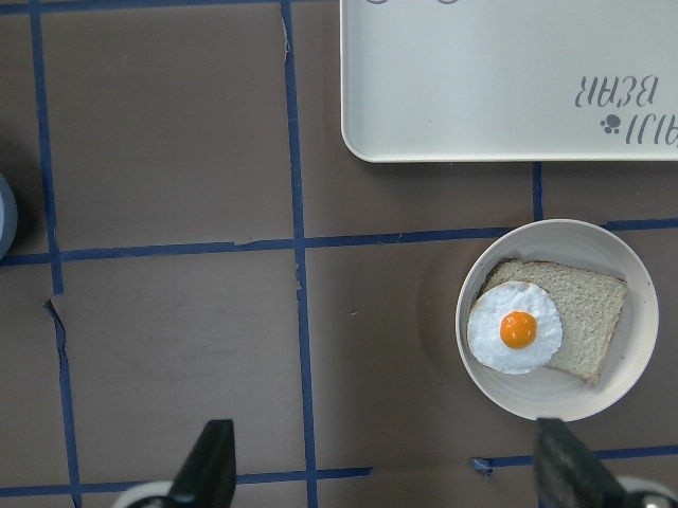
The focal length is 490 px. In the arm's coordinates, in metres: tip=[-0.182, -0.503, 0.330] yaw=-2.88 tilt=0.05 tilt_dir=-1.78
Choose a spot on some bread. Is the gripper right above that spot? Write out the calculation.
Bread: at (587, 296)
Going straight down, the gripper lands at: (346, 293)
Gap right in the image: about 0.236 m
Gap up in the image: about -0.005 m
Image right, in the arm's axes = (cos(yaw), sin(yaw)) = (cos(-2.88), sin(-2.88)) = (-0.966, -0.259)
Image up, in the arm's axes = (-sin(yaw), cos(yaw)) = (0.259, -0.966)
Move = gap right * image right + gap up * image up = 0.236 * (-0.966, -0.259) + (-0.005) * (0.259, -0.966) = (-0.229, -0.056) m
Target = tip + move = (-0.182, -0.503) + (-0.229, -0.056) = (-0.411, -0.559) m
Distance to move = sqrt((-0.229)^2 + (-0.056)^2) = 0.236 m
Lined up (within 0.02 m)? 0.236 >= 0.02, so no
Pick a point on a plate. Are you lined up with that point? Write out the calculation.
Plate: at (545, 392)
Going straight down, the gripper lands at: (346, 293)
Gap right in the image: about 0.199 m
Gap up in the image: about -0.103 m
Image right, in the arm's axes = (cos(yaw), sin(yaw)) = (cos(-2.88), sin(-2.88)) = (-0.966, -0.259)
Image up, in the arm's axes = (-sin(yaw), cos(yaw)) = (0.259, -0.966)
Move = gap right * image right + gap up * image up = 0.199 * (-0.966, -0.259) + (-0.103) * (0.259, -0.966) = (-0.219, 0.048) m
Target = tip + move = (-0.182, -0.503) + (-0.219, 0.048) = (-0.401, -0.455) m
Distance to move = sqrt((-0.219)^2 + 0.048^2) = 0.224 m
Lined up (within 0.02 m)? 0.224 >= 0.02, so no
